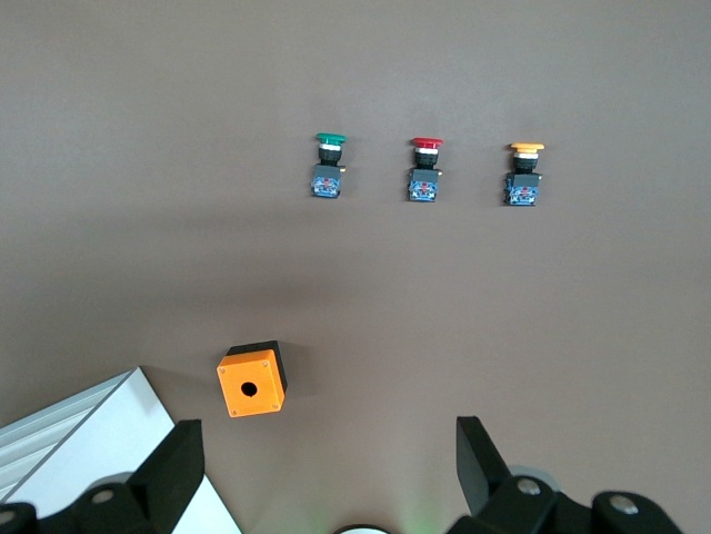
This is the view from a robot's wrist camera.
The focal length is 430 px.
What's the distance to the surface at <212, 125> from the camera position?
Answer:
Approx. 22 inches.
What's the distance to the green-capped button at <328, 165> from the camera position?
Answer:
Approx. 21 inches.
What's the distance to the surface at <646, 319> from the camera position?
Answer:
Approx. 24 inches.
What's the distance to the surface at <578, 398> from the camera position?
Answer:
Approx. 25 inches.
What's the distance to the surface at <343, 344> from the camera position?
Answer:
Approx. 24 inches.
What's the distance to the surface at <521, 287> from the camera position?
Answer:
Approx. 24 inches.
